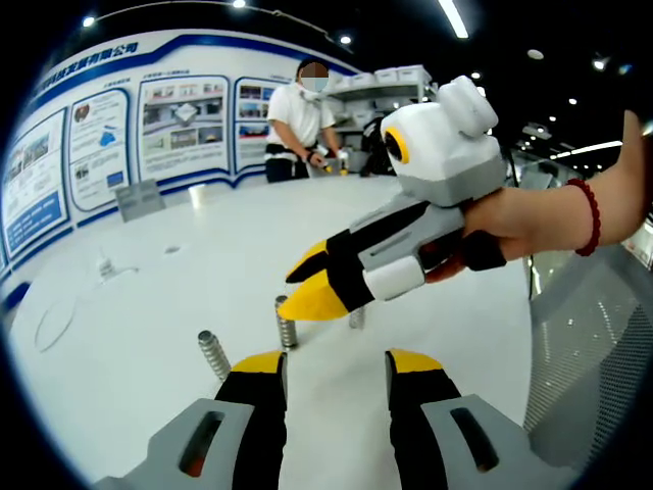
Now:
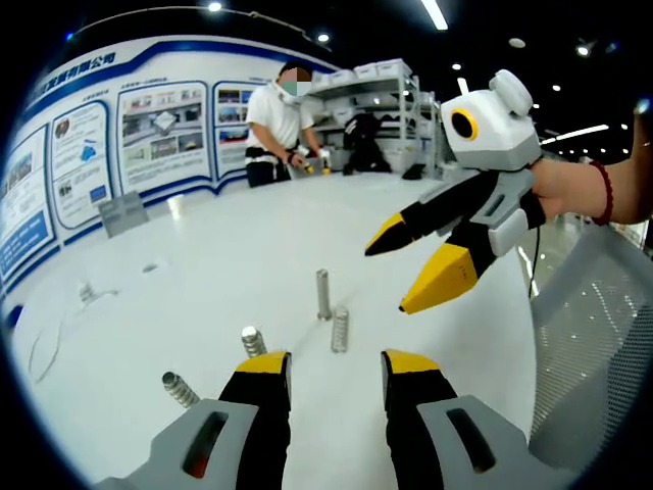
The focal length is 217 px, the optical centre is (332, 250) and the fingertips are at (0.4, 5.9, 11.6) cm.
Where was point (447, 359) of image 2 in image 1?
[449, 358]
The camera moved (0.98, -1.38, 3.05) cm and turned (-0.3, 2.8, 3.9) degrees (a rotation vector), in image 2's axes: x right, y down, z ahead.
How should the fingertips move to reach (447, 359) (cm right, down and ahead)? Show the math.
Match in image 1: (449, 358)
Lens distortion: too large to triangulate
Depth by eye ~ 16.4 cm
Right of the camera ~ 10.8 cm
Down from the camera ~ 10.3 cm
From the fingertips = (right, down, depth) - fingertips = (10.8, 10.3, 16.4) - (0.4, 5.9, 11.6) = (10.4, 4.4, 4.8) cm
If I closed now, would that point be between the fingertips? no
